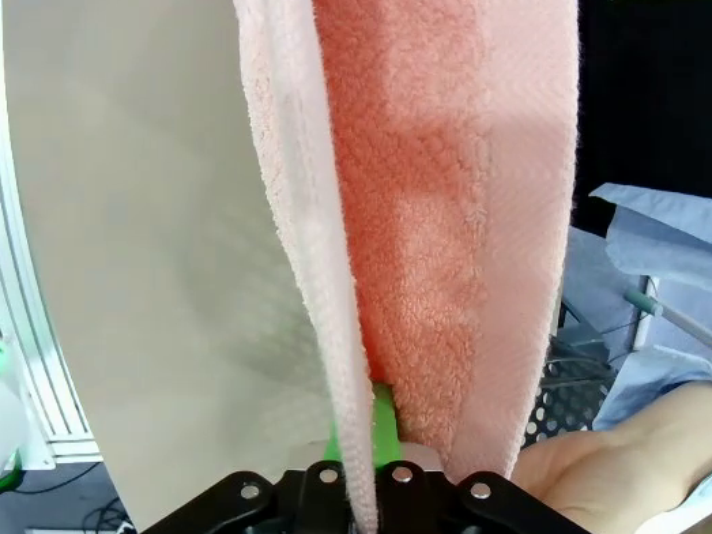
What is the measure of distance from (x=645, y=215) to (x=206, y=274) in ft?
1.458

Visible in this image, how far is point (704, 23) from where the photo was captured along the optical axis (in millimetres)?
328

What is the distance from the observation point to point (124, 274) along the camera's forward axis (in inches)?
17.88

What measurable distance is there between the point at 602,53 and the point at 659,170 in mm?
145

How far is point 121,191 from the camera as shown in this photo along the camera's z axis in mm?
428

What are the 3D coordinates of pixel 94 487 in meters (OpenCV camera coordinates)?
(-1.010, 0.847, 1.587)

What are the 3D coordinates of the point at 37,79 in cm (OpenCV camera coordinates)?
(-29.8, -17.8, 37.1)

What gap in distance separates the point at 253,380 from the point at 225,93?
0.303 meters

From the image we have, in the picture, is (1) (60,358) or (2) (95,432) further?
(1) (60,358)

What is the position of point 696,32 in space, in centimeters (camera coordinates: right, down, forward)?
(31.4, -21.8, 33.9)

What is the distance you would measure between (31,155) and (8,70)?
0.090m

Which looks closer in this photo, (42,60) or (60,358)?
(42,60)

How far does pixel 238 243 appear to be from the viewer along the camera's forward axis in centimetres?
47.2

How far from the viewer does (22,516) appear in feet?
5.082

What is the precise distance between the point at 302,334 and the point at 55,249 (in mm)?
275

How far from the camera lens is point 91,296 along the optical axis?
45.2 cm

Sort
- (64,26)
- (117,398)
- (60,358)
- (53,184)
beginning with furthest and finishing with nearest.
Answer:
(60,358), (117,398), (53,184), (64,26)

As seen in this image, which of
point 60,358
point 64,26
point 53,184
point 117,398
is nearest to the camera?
point 64,26

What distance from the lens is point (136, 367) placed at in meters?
0.489

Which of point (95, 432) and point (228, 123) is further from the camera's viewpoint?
point (95, 432)

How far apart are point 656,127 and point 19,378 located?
867 mm

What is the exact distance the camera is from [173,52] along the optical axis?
398 millimetres

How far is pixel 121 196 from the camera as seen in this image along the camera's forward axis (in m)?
0.430
